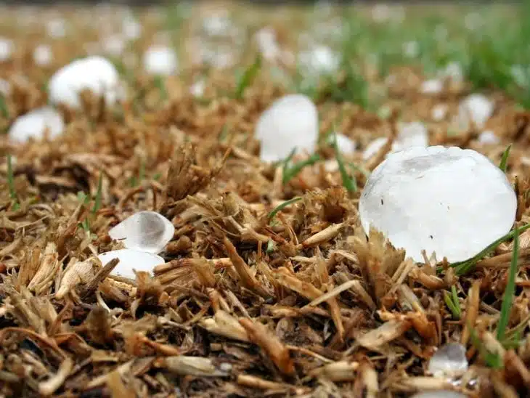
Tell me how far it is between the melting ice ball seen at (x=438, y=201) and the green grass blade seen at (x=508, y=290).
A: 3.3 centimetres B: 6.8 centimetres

A

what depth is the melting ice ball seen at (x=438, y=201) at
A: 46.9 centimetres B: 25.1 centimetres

B

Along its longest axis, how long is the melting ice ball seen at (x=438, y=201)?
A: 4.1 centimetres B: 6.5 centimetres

A

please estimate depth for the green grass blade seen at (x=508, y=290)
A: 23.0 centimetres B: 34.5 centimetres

A

